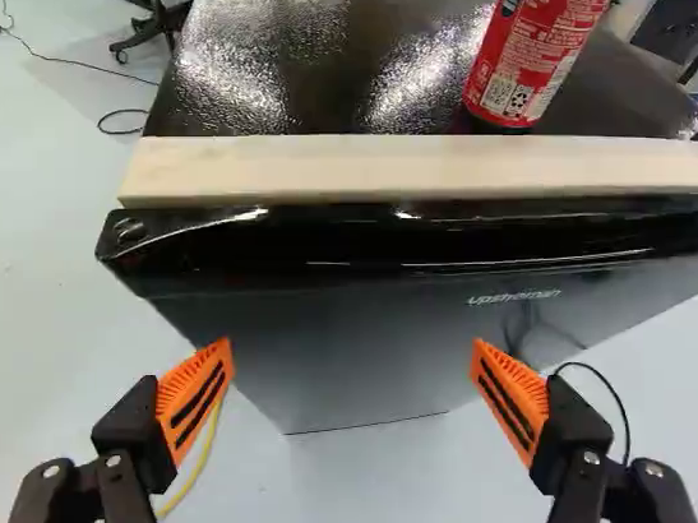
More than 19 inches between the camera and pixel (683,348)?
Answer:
yes
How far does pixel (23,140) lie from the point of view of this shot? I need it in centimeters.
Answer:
That's 132.2 centimeters.
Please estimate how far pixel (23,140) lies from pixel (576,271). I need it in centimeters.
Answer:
My estimate is 198.8 centimeters.
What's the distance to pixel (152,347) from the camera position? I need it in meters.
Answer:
0.857 meters.
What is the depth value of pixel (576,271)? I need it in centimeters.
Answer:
It's roughly 20.1 centimeters from the lens.
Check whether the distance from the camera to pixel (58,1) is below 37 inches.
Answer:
no
